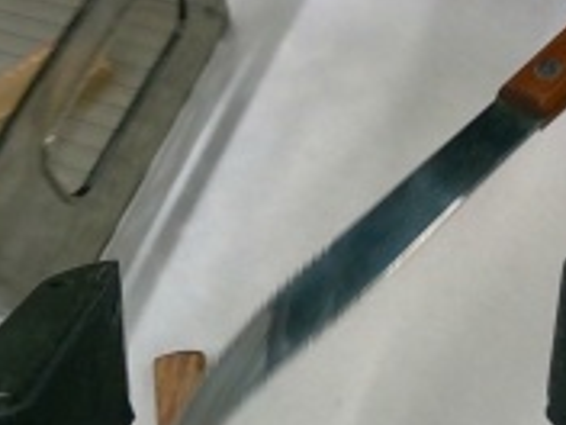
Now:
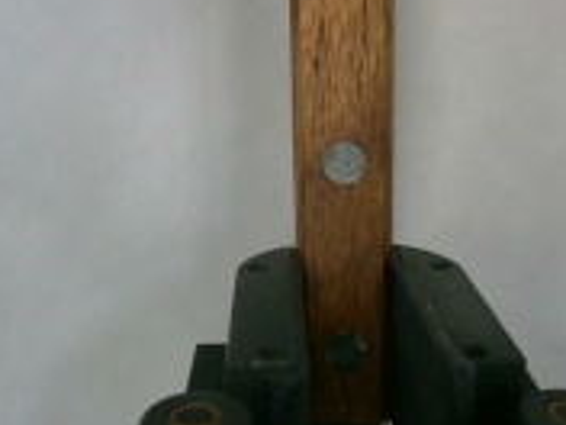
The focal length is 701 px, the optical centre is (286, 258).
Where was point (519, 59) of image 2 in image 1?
[427, 414]
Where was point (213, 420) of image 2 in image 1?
on the gripper
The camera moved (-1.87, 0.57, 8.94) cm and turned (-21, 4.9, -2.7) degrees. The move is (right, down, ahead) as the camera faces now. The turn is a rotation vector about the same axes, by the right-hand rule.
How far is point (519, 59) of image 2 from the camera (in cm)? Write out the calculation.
Same point in image 1: (427, 414)
Lens distortion: small
Without the rotation = (427, 414) rotated by (21, -4.9, 2.7) degrees = (362, 158)
Disparity in x = 362 - 519 = -157 px
Pixels from centre = 362 - 286 = 76 px
Depth = (focal length · move right - pixels from centre · move ahead) / disparity = (701 · (-1.87) - 76 · 8.94) / (-157) = (-1310.87 - 679.44) / (-157) = -1990.31 / (-157) = 12.7 cm
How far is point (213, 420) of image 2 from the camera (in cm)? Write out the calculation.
Same point in image 1: it moves with the camera, so can't triangulate
Estimated depth ≈ 6.7 cm
